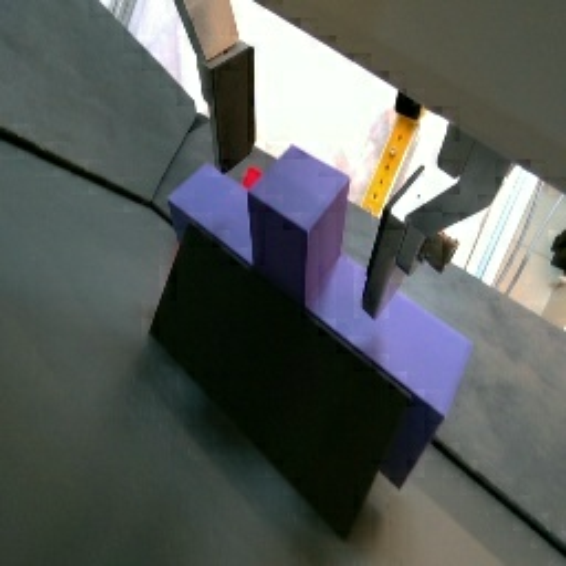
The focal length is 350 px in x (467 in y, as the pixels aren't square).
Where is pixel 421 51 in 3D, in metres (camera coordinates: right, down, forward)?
(0.027, -0.033, 0.065)

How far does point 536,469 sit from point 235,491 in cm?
32.3

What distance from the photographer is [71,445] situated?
0.095 meters

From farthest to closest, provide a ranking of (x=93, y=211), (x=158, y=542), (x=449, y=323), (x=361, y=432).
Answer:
(x=449, y=323), (x=93, y=211), (x=361, y=432), (x=158, y=542)

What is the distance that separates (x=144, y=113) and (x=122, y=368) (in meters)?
0.453

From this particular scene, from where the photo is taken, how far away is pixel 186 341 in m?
0.170

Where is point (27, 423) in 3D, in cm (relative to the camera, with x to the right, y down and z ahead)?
(-6.7, 2.8, 9.3)

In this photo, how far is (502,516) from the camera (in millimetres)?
273

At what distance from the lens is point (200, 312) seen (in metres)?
0.168

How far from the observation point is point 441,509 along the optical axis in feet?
0.688

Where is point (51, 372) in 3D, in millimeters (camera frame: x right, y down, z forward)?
(-75, 22, 114)

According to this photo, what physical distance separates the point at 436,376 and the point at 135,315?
0.149 metres

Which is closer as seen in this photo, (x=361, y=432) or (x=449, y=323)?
(x=361, y=432)

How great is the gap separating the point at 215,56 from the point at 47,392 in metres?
0.108

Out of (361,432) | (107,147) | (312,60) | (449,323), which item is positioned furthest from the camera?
(312,60)

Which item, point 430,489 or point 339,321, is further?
point 430,489

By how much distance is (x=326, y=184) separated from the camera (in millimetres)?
138

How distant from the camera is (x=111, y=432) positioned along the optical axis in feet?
0.354

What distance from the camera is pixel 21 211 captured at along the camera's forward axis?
0.214 metres

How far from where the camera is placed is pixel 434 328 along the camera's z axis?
0.143 metres

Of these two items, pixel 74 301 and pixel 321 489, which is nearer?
pixel 321 489

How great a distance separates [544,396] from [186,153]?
1.776 ft

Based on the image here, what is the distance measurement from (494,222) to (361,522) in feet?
1.620
